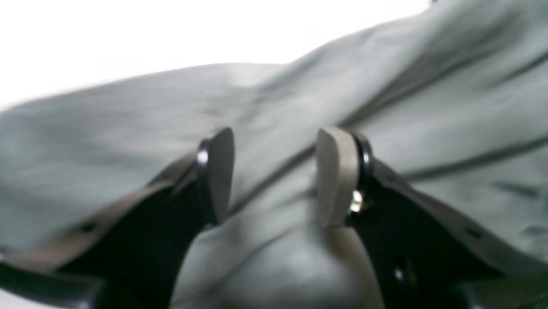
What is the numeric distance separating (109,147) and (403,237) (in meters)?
0.185

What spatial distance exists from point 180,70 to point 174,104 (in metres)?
0.030

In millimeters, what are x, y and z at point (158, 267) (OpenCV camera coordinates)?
(-37, 34, 71)

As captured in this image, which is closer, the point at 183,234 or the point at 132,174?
the point at 183,234

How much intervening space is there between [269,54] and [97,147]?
0.464ft

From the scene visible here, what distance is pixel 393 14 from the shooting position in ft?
0.574

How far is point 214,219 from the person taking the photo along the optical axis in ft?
0.314

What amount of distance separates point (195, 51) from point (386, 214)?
0.178 meters

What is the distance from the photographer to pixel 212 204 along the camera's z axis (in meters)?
0.091

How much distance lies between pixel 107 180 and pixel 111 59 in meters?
0.096

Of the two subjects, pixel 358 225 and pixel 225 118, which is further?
pixel 225 118

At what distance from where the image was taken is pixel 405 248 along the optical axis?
0.226 feet

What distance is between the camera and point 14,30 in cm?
18.9

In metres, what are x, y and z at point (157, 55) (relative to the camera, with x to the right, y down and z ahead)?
(-0.096, -0.080, 0.183)

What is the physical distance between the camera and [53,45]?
7.35 inches

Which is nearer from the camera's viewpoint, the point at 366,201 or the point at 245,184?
the point at 366,201

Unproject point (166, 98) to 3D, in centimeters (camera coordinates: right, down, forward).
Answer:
(-8.1, -4.2, 16.7)

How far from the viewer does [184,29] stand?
18.3 centimetres

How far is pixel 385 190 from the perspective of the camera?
74 millimetres

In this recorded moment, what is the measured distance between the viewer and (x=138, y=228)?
63 millimetres
